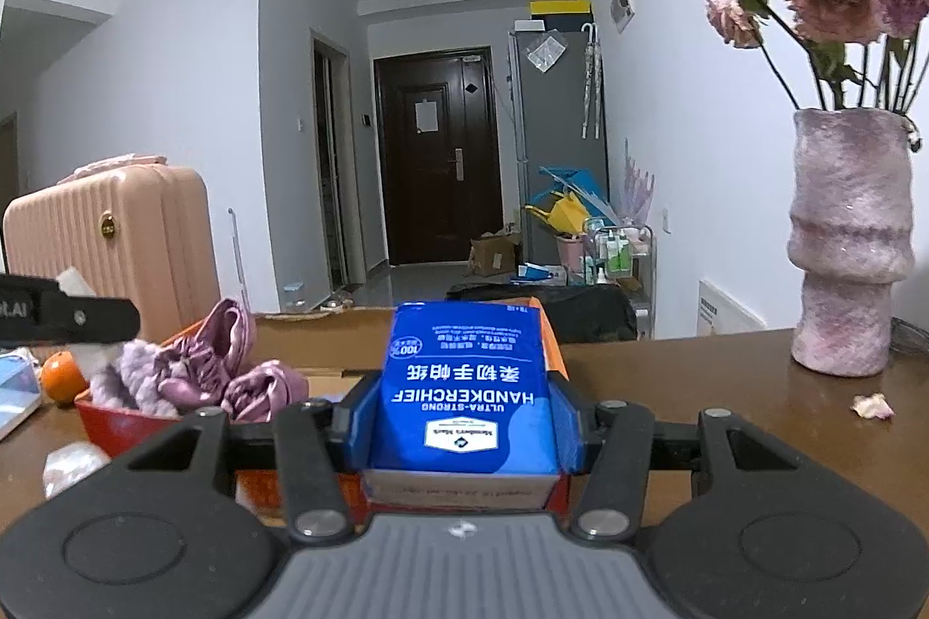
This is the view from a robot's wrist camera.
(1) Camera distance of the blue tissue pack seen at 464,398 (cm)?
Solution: About 12.5 cm from the camera.
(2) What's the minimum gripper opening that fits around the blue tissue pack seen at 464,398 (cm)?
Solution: Somewhere near 4.6 cm.
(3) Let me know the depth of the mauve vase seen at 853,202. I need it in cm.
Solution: Maybe 29.6 cm.
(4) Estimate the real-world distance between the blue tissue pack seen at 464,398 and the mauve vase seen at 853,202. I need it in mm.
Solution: The distance is about 369 mm.
